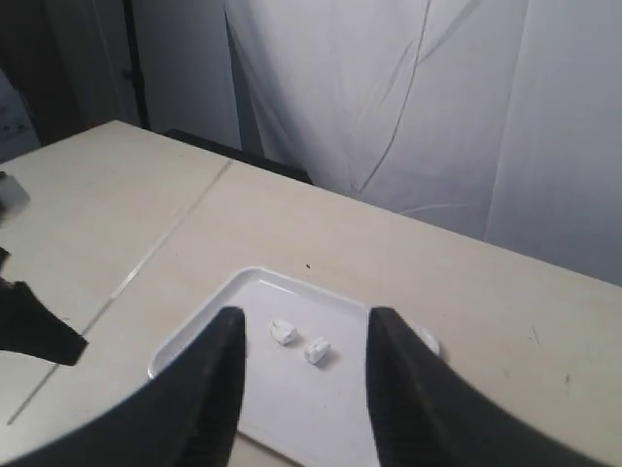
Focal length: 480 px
1. I want to know how far pixel (576, 377) is from the camera.
A) 48cm B) 97cm
A) 48cm
2. Which sits further from the lens, pixel (83, 30) or pixel (407, 449)?
A) pixel (407, 449) B) pixel (83, 30)
B) pixel (83, 30)
3. What is the distance between pixel (407, 449) and pixel (261, 50), measured point to point?
A) 54cm B) 93cm
B) 93cm
4. Which is nearer to the camera, would you say: pixel (173, 50) or pixel (261, 50)?
A) pixel (173, 50) B) pixel (261, 50)
B) pixel (261, 50)
5. So how far away from us is pixel (321, 83) in this picture?
A) 87cm B) 45cm
A) 87cm
6. Please estimate how far pixel (83, 30) lies from pixel (321, 83).
A) 109cm B) 50cm C) 238cm D) 518cm
A) 109cm
7. From this vantage point, how far off is pixel (276, 256)?
A) 65cm B) 92cm
A) 65cm
8. Length of the straight line joining pixel (173, 50) and pixel (576, 377)?
A) 54cm B) 103cm C) 196cm
B) 103cm
